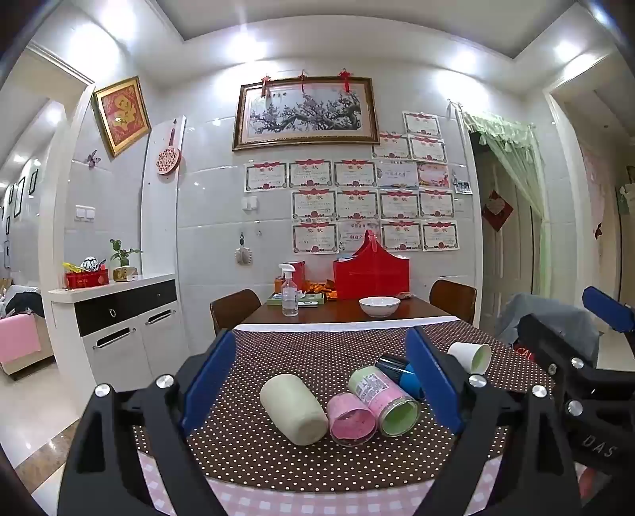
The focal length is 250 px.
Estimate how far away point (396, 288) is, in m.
1.303
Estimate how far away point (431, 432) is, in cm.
27.6
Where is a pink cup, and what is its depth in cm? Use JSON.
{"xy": [351, 422], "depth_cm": 28.2}
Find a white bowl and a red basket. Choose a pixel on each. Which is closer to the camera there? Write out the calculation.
White bowl: at (380, 305), depth ~ 90.8 cm
Red basket: at (376, 273), depth ~ 129.1 cm
Compare the depths: 90.8 < 129.1
Closer to the camera: white bowl
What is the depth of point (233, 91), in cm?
144.1
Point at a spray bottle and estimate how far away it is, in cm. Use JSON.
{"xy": [289, 289], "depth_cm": 103.2}
